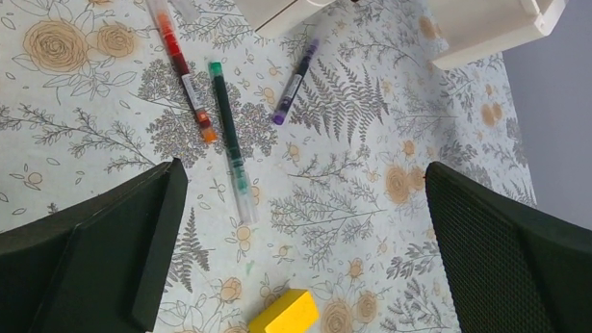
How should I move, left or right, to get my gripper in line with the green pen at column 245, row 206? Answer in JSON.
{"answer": "left"}
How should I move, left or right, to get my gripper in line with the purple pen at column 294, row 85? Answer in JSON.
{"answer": "left"}
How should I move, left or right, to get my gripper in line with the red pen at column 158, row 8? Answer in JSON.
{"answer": "left"}
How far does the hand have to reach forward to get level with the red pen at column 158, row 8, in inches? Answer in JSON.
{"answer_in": 8.0}
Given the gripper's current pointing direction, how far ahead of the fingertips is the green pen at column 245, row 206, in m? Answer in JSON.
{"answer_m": 0.081}
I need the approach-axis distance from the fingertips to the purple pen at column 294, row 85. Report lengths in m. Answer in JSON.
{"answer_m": 0.205}
